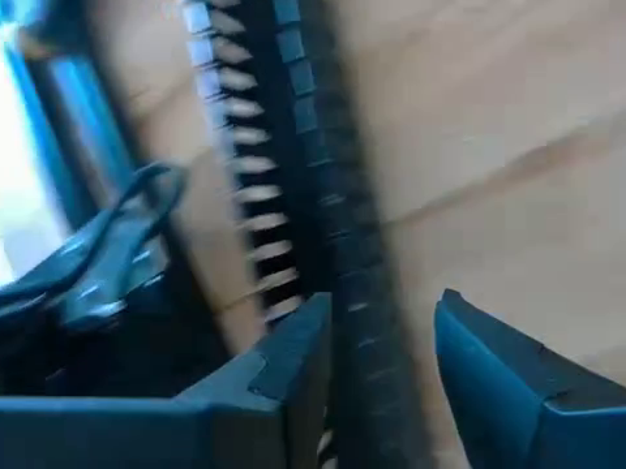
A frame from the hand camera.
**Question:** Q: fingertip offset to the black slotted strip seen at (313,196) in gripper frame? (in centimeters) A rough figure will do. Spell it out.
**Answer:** Two centimetres left, zero centimetres up and ten centimetres forward.

